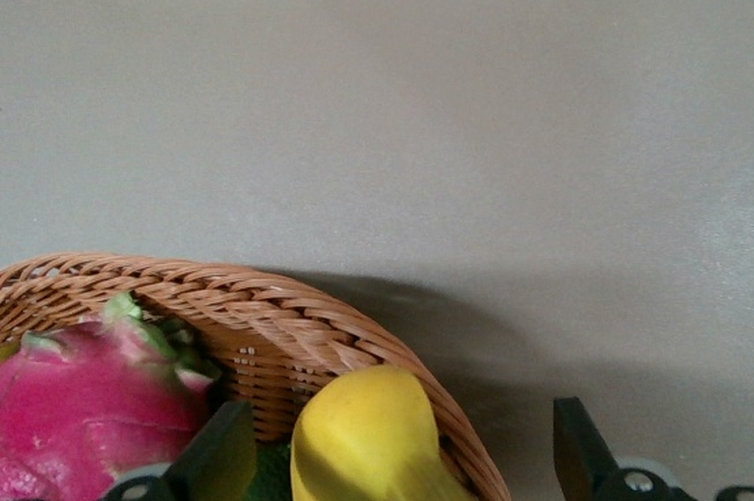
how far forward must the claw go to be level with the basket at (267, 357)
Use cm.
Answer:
9.5
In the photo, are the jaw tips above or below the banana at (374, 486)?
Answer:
above
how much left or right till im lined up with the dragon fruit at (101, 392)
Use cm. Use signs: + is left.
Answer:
+12.1
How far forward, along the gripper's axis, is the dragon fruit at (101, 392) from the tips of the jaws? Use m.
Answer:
0.041
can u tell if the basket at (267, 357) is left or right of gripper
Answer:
left
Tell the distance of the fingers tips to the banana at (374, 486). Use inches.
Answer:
1.6
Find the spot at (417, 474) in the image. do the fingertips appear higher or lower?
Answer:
higher
